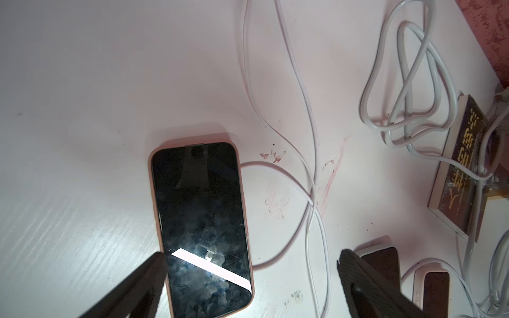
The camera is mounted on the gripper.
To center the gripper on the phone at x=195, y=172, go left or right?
left
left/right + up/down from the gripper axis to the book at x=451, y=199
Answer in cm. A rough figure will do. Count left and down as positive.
-33, 10
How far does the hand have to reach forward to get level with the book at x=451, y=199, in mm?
170
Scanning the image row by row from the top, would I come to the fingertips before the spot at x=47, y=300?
yes
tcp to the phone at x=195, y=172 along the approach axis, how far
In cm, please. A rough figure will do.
7
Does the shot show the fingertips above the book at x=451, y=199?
no
